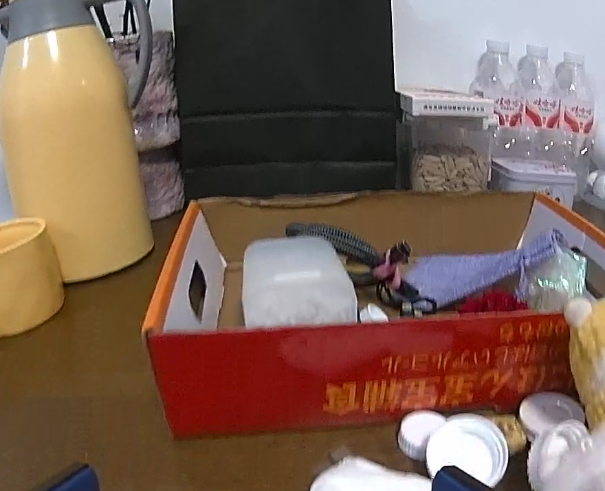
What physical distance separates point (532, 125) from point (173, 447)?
0.627 metres

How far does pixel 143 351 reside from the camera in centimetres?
35.5

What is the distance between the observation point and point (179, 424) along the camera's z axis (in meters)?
0.261

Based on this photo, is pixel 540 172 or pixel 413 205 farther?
pixel 540 172

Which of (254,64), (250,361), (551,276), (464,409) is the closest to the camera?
(250,361)

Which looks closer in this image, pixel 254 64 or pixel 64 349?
pixel 64 349

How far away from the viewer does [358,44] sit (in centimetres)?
56.1

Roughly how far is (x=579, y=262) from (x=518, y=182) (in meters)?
0.270

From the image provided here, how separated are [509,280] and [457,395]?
0.119 meters

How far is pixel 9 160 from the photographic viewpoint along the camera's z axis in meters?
0.433

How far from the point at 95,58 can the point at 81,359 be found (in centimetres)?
28.5

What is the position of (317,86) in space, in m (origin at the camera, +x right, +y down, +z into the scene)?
(0.019, -0.188, 0.581)

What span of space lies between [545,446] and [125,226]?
1.377 ft

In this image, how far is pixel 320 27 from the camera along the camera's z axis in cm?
55.7

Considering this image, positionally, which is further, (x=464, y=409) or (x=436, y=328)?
(x=464, y=409)

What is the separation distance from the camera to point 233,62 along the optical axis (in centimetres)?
57.4

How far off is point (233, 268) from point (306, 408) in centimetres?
22.6

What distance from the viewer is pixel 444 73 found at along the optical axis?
68.4 cm

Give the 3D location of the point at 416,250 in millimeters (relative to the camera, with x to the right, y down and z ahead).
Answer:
(109, 3, 481)

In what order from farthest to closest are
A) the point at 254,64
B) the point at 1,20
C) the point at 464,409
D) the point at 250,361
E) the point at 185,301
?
the point at 254,64 > the point at 1,20 > the point at 185,301 > the point at 464,409 > the point at 250,361

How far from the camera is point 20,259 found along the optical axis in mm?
376

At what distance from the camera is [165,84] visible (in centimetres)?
58.6

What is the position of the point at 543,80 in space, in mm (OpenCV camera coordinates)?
(347, -253, 659)
